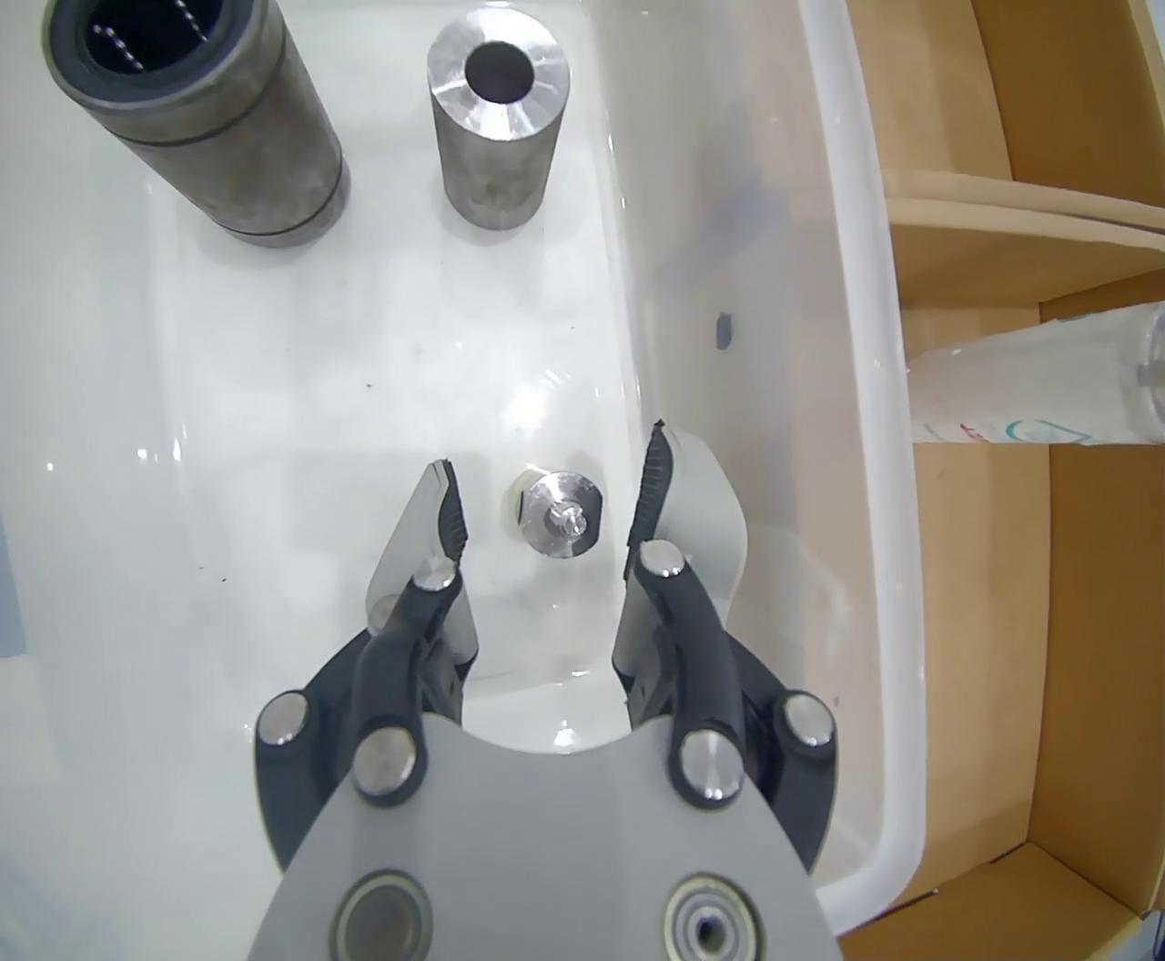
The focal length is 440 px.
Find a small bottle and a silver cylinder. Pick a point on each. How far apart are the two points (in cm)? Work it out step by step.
Small bottle: pixel (1028, 387), depth ≈ 12.5 cm
Silver cylinder: pixel (496, 113), depth ≈ 11.1 cm
Offset in the image plane ≈ 17.8 cm
Depth offset = 12.5 - 11.1 = 1.4 cm
Total distance = √(offset in the image plane² + depth offset²) = √(17.8² + 1.4²) = 17.9 cm
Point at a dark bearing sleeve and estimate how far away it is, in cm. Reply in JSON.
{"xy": [196, 119], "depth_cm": 8.9}
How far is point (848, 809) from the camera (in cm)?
9.2
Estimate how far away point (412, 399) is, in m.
0.160
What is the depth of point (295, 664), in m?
0.157
